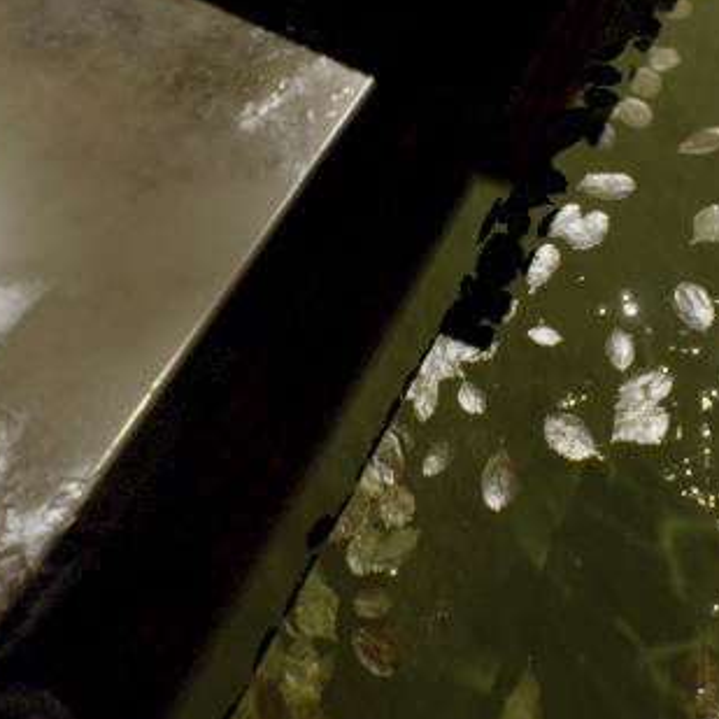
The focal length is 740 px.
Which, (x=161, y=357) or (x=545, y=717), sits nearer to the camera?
(x=161, y=357)

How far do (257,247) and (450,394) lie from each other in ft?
4.69

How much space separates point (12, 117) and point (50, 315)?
24.5 inches

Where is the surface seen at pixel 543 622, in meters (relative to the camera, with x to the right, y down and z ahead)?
(1.12, 1.51, 4.68)

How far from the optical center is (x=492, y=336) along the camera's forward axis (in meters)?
2.15

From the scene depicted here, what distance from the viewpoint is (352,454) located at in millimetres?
2459

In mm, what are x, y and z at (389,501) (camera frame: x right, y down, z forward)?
(90, 355, 2059)

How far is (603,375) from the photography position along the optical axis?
3.96 meters

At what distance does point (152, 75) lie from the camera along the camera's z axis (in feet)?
6.27

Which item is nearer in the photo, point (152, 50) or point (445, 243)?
point (152, 50)

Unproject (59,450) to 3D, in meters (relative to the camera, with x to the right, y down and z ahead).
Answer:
(-0.59, 0.16, 1.58)

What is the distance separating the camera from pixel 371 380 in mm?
2399

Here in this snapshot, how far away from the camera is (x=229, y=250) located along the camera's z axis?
1678 millimetres

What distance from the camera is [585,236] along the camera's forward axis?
7.15ft

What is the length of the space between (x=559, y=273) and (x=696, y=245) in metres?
2.68

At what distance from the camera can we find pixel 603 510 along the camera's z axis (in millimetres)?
4804

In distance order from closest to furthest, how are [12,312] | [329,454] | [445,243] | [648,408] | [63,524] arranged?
[63,524] < [12,312] < [648,408] < [329,454] < [445,243]

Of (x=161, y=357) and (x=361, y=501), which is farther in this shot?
(x=361, y=501)

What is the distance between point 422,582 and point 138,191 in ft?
7.03

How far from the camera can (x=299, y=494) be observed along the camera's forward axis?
89.9 inches

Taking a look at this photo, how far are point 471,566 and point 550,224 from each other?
202 cm

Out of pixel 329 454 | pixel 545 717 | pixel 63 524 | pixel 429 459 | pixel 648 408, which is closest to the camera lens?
pixel 63 524

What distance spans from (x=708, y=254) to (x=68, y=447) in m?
4.92
